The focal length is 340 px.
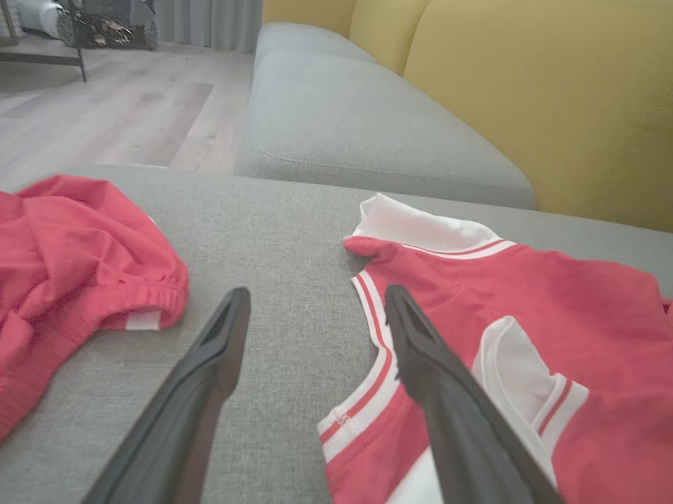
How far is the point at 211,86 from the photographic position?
81.49 inches

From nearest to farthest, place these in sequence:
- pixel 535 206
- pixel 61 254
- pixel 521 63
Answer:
pixel 61 254 → pixel 535 206 → pixel 521 63

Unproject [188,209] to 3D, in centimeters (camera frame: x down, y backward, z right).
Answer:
(-3.9, -30.9, -13.5)

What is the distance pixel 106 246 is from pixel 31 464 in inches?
4.52

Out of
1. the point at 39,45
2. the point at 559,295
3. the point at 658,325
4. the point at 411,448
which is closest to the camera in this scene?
the point at 411,448

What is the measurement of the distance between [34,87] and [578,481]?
226.2 cm

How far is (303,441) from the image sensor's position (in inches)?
6.43

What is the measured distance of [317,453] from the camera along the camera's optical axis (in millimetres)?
160

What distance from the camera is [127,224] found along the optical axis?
228 mm

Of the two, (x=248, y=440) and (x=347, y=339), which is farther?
(x=347, y=339)

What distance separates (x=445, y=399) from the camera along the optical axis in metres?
0.069

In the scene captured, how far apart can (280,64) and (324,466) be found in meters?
1.170

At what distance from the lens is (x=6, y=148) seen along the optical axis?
3.437 feet

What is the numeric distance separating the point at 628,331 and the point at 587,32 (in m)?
0.682

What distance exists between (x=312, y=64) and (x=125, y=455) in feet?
4.071

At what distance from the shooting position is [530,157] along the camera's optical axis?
753 millimetres

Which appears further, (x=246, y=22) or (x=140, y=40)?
(x=246, y=22)

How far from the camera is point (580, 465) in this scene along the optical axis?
150mm

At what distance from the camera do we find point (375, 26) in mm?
1869

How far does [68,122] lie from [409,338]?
171.2 cm

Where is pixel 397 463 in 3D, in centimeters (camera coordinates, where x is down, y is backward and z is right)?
(9.3, -14.7, 2.7)

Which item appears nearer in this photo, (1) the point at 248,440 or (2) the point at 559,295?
(1) the point at 248,440

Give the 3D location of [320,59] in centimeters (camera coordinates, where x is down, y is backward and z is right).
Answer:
(-67.4, -121.5, -5.8)
